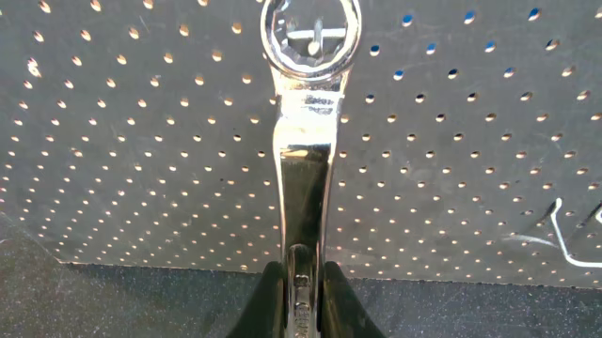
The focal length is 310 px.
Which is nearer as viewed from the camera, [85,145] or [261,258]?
[85,145]

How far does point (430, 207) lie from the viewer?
0.702 ft

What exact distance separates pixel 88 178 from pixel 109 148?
0.145ft

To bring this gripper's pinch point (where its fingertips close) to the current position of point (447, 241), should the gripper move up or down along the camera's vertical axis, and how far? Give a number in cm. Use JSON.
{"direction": "down", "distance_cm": 2.1}

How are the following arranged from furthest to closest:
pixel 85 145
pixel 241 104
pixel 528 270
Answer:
pixel 528 270, pixel 85 145, pixel 241 104

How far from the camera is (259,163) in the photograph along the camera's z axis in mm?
201

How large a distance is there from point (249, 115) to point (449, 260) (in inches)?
8.16

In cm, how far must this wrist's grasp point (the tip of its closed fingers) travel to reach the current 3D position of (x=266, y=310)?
2.7

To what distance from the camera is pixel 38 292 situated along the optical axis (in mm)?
309

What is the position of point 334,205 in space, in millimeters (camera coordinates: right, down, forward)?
(29, 26, 222)

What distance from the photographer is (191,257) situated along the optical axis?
0.294 meters

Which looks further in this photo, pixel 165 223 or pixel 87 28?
pixel 165 223

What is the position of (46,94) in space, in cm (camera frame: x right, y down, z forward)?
(-14.6, -4.5, 17.8)

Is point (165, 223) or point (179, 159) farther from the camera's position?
point (165, 223)

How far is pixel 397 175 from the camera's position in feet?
0.645

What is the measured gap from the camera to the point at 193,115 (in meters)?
0.179

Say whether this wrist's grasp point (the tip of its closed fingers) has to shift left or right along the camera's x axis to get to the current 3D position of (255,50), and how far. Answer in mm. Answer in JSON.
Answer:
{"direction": "left", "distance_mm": 19}

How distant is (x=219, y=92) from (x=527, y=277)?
0.973 feet

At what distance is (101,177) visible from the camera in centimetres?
22.6

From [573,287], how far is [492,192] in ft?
0.535

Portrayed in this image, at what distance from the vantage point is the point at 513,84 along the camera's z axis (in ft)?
0.490

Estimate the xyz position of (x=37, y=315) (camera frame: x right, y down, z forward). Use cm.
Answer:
(-24.9, 14.2, 29.3)

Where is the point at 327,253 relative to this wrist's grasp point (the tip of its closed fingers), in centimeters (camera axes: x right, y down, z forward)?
(2.9, 3.7, 17.0)

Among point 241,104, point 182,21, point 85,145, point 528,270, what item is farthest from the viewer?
point 528,270

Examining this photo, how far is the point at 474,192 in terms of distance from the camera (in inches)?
7.93

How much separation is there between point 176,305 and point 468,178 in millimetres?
272

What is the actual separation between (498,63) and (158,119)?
184 mm
